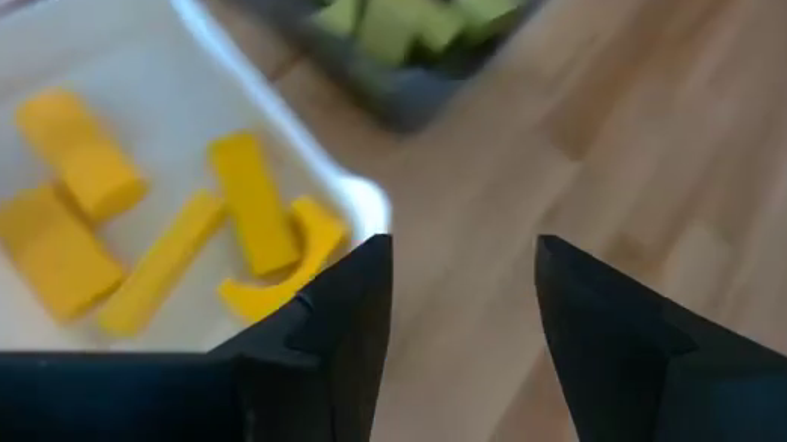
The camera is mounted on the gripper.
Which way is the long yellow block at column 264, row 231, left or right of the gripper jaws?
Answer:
Confirmed: left.
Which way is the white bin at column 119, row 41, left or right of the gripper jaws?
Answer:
Confirmed: left.
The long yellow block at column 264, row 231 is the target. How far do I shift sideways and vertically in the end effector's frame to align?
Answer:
Go 9.3 cm left and 5.6 cm down.
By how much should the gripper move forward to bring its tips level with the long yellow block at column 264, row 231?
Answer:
12.6 cm more.
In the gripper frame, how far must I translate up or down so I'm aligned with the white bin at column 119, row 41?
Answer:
Roughly 3.3 cm up.
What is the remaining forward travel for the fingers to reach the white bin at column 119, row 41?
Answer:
About 18.5 cm along the axis.
